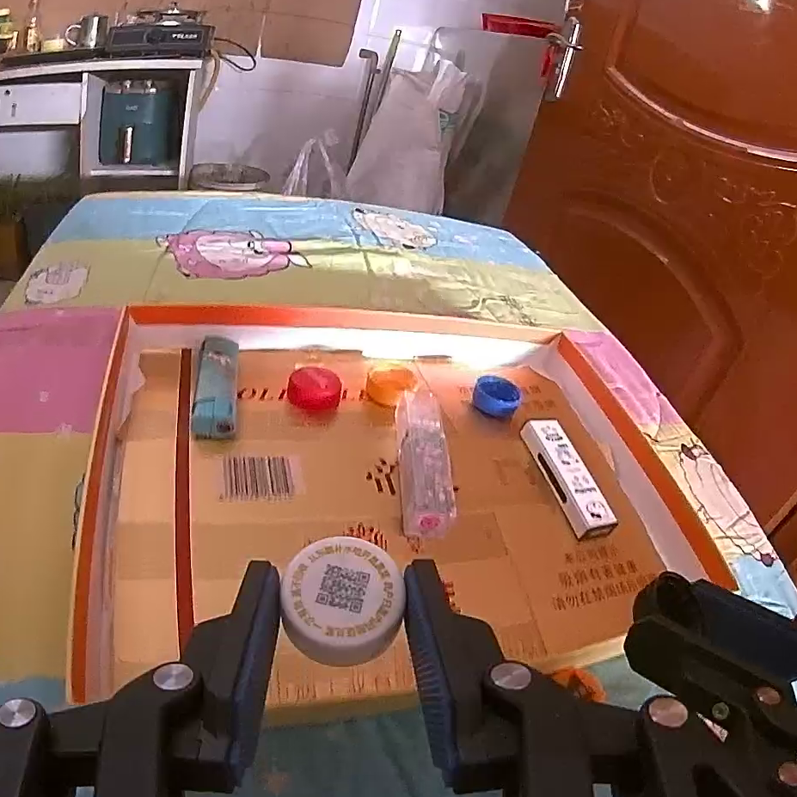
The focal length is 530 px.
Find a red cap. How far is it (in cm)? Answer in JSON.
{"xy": [311, 389], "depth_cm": 28.5}
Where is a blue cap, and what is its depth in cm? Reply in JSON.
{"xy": [495, 395], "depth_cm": 32.2}
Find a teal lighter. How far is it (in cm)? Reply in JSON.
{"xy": [213, 398], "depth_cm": 25.9}
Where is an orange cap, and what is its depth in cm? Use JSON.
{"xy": [390, 382], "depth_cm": 30.5}
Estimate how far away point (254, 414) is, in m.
0.278
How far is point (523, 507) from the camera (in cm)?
26.2
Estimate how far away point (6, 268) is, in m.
1.467
